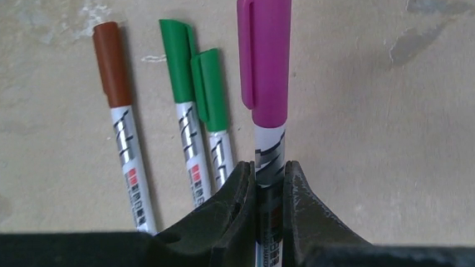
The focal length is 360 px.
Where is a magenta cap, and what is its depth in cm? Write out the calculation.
Pixel: (265, 1)
Opposite edges: (239, 51), (288, 53)
Apparent size = sqrt((288 - 239)^2 + (53 - 51)^2) = 49 px
Real size: about 1.3 cm
Distance = focal length * real size / apparent size = 360 * 1.3 / 49 = 9.6 cm
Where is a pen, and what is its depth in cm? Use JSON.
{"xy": [106, 32], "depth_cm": 17.4}
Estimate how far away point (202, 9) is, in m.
0.183
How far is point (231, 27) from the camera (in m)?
0.184
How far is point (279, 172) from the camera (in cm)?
11.6
